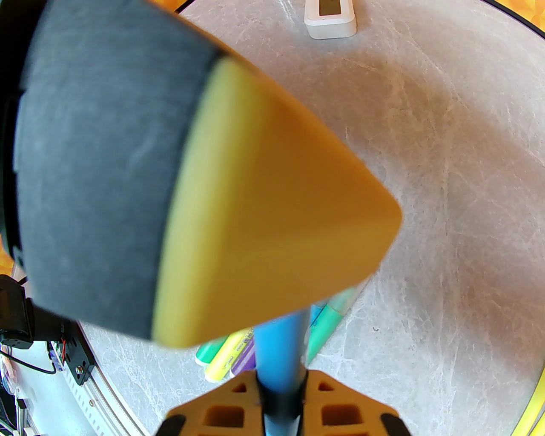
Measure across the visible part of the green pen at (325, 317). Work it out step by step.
Physical span ~ 1.5 cm
Edges: (319, 313), (337, 326)
Span in the image = sqrt((337 - 319)**2 + (326 - 313)**2) = 22 px
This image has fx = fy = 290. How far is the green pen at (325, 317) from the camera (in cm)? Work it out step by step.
Depth = focal length * physical span / span in the image = 290 * 1.5 / 22 = 19.8 cm
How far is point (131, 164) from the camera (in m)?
0.027
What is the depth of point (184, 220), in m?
0.029
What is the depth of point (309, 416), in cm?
6.3
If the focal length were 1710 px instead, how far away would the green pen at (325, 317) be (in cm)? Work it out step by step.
Depth = focal length * physical span / span in the image = 1710 * 1.5 / 22 = 116.6 cm
